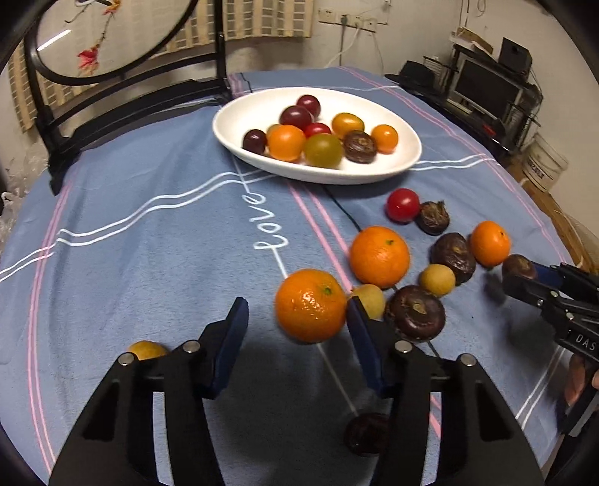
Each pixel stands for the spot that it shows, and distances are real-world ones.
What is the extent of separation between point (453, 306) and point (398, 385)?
12.6 cm

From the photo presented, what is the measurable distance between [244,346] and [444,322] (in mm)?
130

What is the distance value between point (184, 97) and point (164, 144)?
0.114 meters

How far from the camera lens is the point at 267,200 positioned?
0.200 metres

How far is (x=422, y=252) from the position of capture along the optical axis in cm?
17.5

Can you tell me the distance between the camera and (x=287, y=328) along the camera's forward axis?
119mm

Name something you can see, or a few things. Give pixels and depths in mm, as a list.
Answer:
- orange [310,305]: 114 mm
- plate [408,165]: 192 mm

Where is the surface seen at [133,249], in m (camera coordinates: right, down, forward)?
(-0.138, 0.003, 0.160)

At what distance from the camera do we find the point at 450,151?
290 mm

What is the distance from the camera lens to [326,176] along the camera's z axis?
0.582 ft

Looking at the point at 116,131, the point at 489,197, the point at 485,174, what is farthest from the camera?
the point at 116,131

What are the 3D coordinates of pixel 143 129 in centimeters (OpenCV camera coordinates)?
(-26.5, -20.2, 29.6)

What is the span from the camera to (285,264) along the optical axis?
0.535 ft

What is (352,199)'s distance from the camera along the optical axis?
0.209 metres

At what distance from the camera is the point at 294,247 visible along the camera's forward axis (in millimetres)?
172

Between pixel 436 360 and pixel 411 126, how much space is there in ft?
1.296

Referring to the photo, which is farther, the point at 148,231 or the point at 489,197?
the point at 489,197

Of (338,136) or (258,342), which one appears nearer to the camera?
(258,342)
